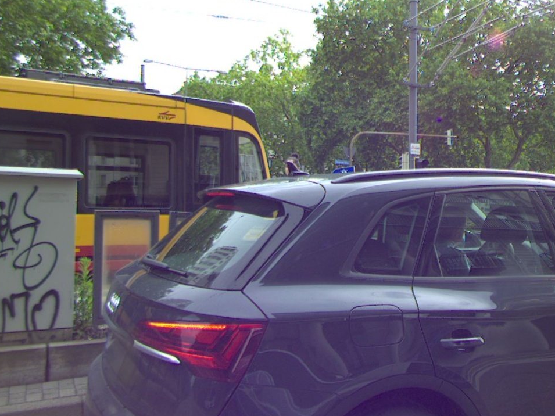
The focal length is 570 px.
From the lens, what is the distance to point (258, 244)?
208 centimetres

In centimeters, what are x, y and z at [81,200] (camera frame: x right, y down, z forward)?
(-321, -12, 1016)

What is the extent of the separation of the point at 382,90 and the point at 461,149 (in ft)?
45.9

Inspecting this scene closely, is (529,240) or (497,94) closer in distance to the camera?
(529,240)

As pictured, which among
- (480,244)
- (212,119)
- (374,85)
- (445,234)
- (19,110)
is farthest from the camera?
(374,85)

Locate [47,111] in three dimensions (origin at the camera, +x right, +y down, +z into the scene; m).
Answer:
(-3.67, -1.52, 9.97)

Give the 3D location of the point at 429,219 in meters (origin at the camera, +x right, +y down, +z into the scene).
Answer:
(0.67, 0.05, 2.44)

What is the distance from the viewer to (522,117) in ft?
117

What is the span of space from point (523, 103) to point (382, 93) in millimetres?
12866

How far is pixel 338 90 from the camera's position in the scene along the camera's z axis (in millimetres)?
54873

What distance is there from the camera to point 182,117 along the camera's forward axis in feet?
35.5

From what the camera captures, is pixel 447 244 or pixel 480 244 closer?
pixel 480 244

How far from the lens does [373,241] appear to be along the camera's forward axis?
100 inches

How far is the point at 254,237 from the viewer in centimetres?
200

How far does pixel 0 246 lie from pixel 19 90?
6182 mm

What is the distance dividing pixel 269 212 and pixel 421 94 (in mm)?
36055

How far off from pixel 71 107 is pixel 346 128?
3447 centimetres

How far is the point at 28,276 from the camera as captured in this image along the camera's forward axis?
4.46 metres

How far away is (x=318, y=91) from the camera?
45155 mm

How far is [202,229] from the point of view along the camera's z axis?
316cm

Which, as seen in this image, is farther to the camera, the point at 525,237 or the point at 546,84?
the point at 546,84

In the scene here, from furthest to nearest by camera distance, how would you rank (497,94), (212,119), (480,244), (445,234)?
1. (497,94)
2. (212,119)
3. (445,234)
4. (480,244)

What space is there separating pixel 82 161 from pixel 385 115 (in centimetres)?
3303
